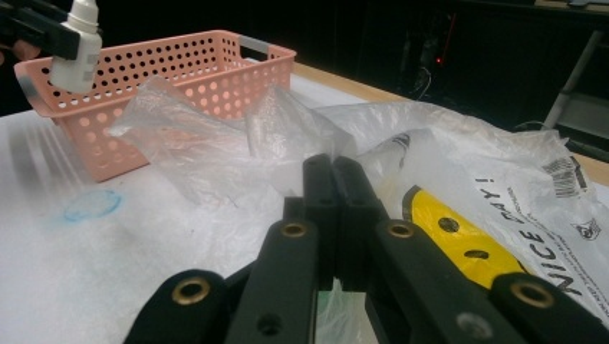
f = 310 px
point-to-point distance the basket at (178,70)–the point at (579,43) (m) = 1.501
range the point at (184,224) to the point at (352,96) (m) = 0.341
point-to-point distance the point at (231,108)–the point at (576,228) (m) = 0.360
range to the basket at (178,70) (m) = 0.522
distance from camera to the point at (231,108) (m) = 0.391
